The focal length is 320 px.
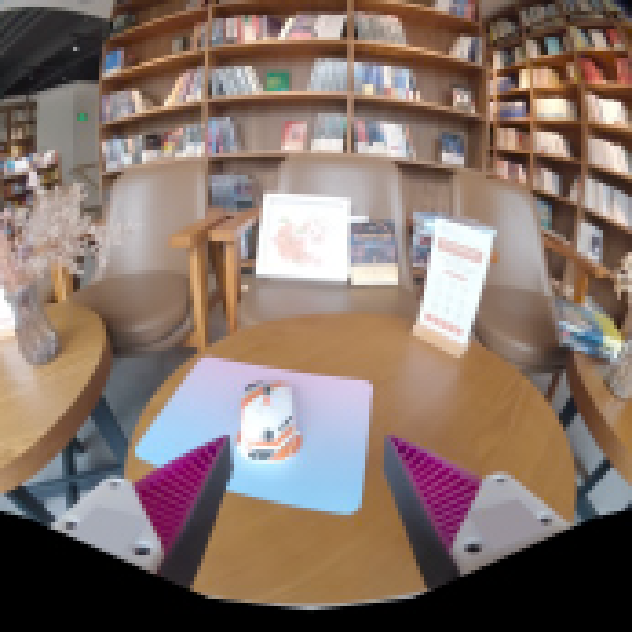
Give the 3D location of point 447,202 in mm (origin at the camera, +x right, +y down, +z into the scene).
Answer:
(937, -808, 2043)

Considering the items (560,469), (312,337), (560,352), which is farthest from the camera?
(560,352)

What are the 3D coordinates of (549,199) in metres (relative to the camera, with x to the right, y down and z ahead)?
(2.261, -1.135, 2.297)

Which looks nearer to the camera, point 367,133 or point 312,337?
point 312,337

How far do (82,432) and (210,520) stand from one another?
1.162 m

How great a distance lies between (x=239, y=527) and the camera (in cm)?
25.1

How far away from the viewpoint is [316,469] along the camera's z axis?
318 mm

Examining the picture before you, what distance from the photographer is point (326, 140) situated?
166.3 centimetres

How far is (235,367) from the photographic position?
1.519ft

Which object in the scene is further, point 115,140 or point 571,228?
point 571,228

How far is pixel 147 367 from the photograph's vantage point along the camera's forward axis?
48.52 inches

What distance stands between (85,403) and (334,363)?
1.313 feet

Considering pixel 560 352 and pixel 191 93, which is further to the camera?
pixel 191 93

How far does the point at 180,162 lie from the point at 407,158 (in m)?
1.297

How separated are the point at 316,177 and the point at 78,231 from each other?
839 millimetres

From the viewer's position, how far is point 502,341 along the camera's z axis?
29.26 inches

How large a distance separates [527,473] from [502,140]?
12.328ft

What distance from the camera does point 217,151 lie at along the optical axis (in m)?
1.730

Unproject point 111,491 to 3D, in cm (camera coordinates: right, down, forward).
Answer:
(-7.3, 6.2, 8.3)

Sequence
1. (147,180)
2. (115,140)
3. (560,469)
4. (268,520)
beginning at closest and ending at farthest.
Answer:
1. (268,520)
2. (560,469)
3. (147,180)
4. (115,140)

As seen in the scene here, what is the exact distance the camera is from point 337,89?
1511 millimetres

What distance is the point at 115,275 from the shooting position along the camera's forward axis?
1.046 m

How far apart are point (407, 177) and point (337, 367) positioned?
189.7 centimetres
